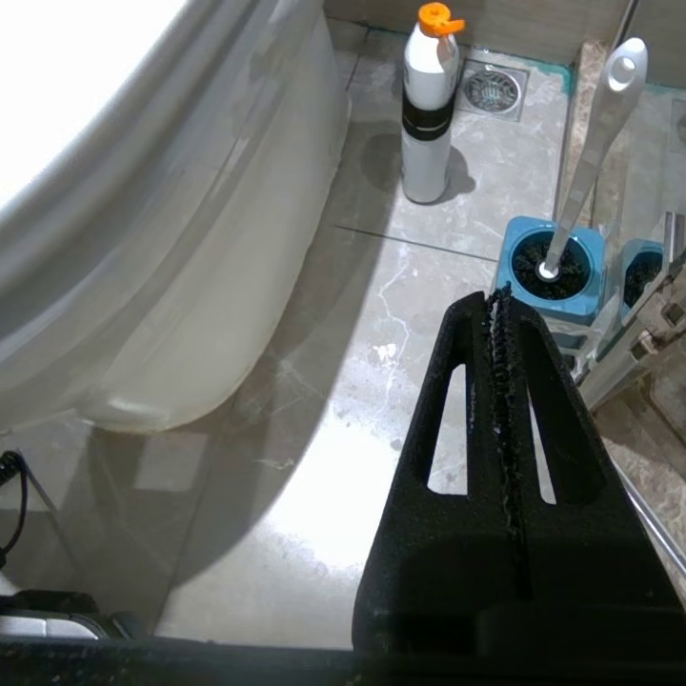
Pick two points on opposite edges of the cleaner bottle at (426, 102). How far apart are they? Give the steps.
Actual size ~ 5.3 cm
Edge pixels: (402, 100), (452, 105)
Apparent size = sqrt((452 - 402)**2 + (105 - 100)**2) = 50 px
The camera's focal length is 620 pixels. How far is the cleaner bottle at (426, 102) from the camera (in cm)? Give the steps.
Distance = focal length * actual size / apparent size = 620 * 5.3 / 50 = 65.7 cm
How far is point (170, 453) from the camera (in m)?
0.664
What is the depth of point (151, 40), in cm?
32.9
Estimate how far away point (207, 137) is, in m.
0.377
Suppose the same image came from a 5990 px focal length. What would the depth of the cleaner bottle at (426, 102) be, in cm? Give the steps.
Distance = focal length * actual size / apparent size = 5990 * 5.3 / 50 = 634.9 cm
